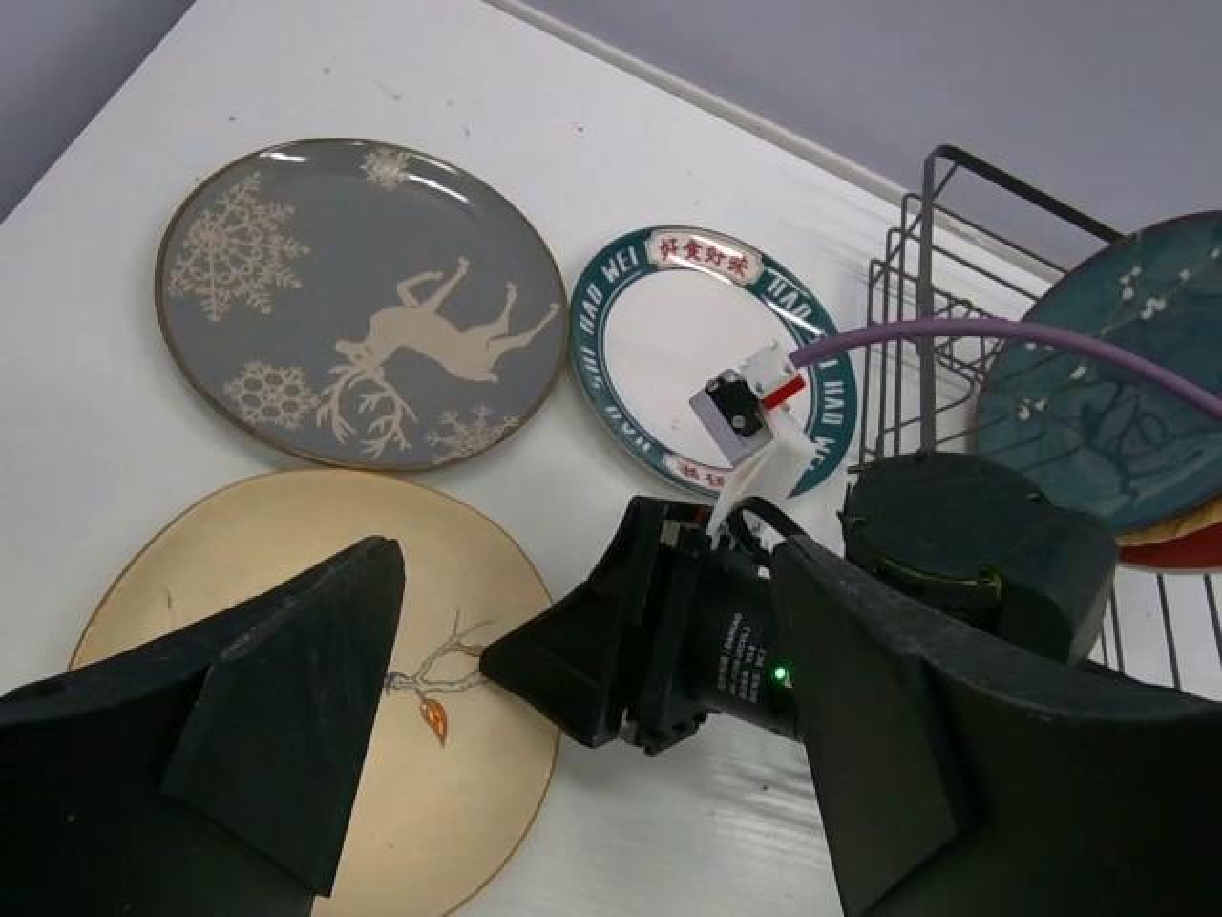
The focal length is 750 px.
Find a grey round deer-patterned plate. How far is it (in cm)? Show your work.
Location: (363, 304)
Opposite edges: (157, 278), (566, 330)
Size in pixels = sqrt((566 - 157)^2 + (330 - 278)^2) = 412 px
True size: about 21.1 cm
Depth = focal length * true size / size in pixels = 750 * 21.1 / 412 = 38.4 cm
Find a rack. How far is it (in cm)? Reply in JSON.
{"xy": [1159, 639], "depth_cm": 52.2}
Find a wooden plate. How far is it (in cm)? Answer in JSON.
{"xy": [461, 759], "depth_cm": 34.0}
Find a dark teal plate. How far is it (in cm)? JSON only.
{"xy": [1114, 447], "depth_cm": 46.6}
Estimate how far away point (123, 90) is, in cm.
42.3
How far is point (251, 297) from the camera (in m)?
0.39
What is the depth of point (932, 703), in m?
0.08
